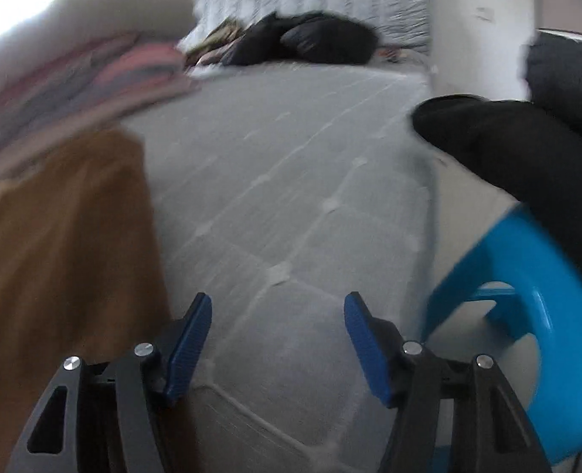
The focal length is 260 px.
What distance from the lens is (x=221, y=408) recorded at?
4.90 inches

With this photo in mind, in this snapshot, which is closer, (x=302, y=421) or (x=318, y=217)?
(x=302, y=421)

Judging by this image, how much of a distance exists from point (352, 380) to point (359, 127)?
0.362 m

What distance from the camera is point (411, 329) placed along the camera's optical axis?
16.1 centimetres

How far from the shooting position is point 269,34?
78.0 centimetres

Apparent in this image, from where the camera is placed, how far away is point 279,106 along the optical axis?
444 mm

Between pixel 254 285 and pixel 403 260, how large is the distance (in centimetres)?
12.1

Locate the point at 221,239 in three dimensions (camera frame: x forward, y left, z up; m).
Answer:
(0.214, 0.057, -0.002)

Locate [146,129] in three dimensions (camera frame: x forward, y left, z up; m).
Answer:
(0.391, 0.256, 0.191)

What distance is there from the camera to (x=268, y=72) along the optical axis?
66.9 cm

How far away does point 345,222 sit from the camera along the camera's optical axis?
0.232 meters

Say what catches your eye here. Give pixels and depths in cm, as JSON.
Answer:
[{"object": "bed", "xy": [298, 170], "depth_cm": 28.7}]

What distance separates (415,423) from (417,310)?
0.458 ft

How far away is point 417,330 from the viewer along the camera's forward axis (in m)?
0.161

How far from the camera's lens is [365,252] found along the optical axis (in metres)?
0.209

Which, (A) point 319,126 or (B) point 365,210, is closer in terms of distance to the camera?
(B) point 365,210

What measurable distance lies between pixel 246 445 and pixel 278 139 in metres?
0.337

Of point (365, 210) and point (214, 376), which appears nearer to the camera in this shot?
point (214, 376)
